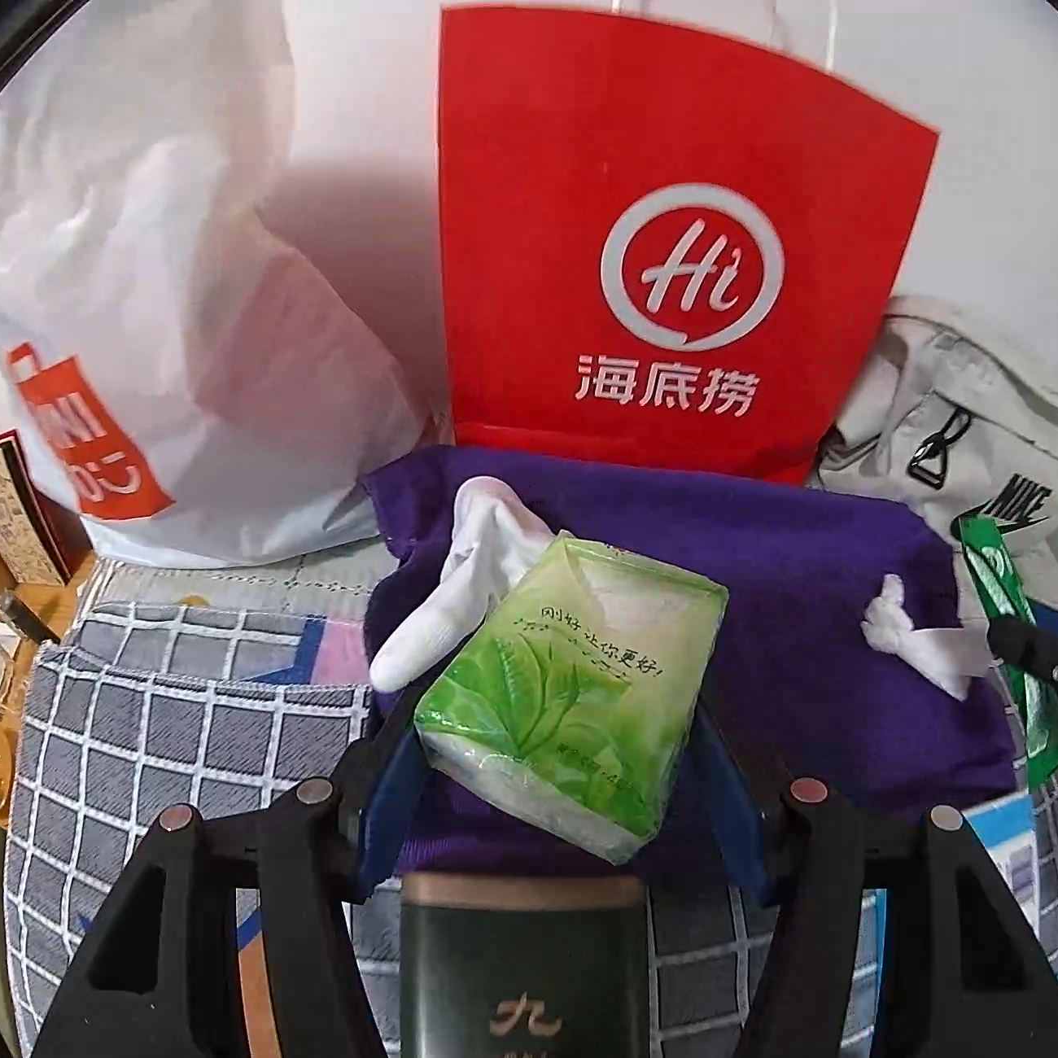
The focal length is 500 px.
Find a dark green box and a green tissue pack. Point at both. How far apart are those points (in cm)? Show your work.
Dark green box: pixel (524, 961), depth ≈ 11.6 cm
Green tissue pack: pixel (569, 701), depth ≈ 9.8 cm
Offset in the image plane ≈ 9.3 cm
Depth offset = 11.6 - 9.8 = 1.8 cm
Total distance = sqrt(offset in the image plane^2 + depth offset^2) = sqrt(9.3^2 + 1.8^2) = 9.5 cm
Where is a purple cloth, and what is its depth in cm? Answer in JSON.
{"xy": [797, 652], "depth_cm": 25.6}
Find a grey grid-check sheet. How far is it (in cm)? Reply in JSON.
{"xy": [162, 733], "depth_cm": 18.9}
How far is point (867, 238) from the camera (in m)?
0.167
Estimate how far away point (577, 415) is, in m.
0.262
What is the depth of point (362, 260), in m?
0.267
